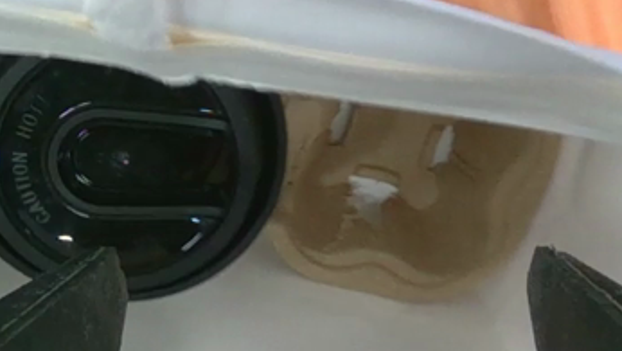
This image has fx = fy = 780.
### Which is nearer to the camera, would you say: point (331,150) or point (128,139)?
A. point (128,139) B. point (331,150)
A

### I want the one farther from the camera, the takeout coffee near (112,175) or the tan cardboard insert near (408,220).
A. the tan cardboard insert B. the takeout coffee
A

### Please tell me the depth of point (96,155) as seen from the camera.
A. 19.8 cm B. 31.0 cm
A

### Give an estimate of the distance between the takeout coffee near (112,175) and the tan cardboard insert near (408,220).
A. 3.9 cm B. 7.9 cm C. 1.9 cm D. 16.1 cm
D

### Could you estimate how far point (191,143) is from the camera?
A. 20.0 cm B. 10.1 cm
A

### What's the z-distance of point (45,269) from the camera?
A. 5.1 cm B. 10.3 cm C. 20.7 cm D. 41.6 cm
C

